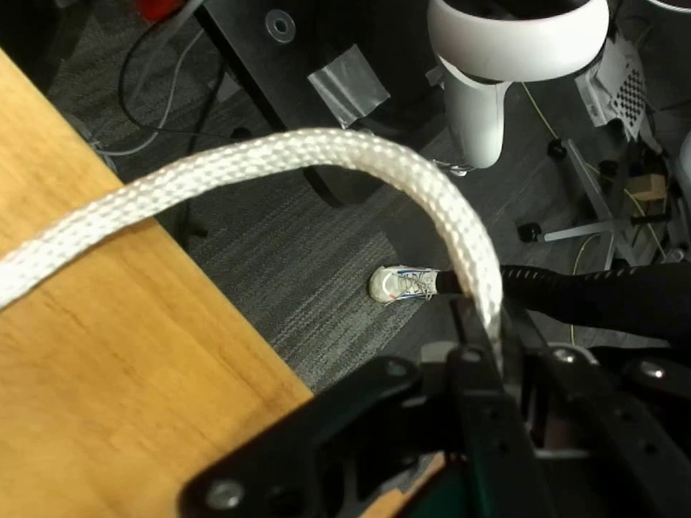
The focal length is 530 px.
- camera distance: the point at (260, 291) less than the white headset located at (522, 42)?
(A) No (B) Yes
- (A) No
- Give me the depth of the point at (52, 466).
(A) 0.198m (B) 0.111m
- (A) 0.198m
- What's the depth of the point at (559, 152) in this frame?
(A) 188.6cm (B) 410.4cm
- (A) 188.6cm
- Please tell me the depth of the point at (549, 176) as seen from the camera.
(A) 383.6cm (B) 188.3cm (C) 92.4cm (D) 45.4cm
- (B) 188.3cm
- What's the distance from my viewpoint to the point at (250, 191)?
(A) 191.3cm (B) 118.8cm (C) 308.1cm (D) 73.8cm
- (B) 118.8cm
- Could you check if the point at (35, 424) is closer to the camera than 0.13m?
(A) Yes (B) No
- (B) No
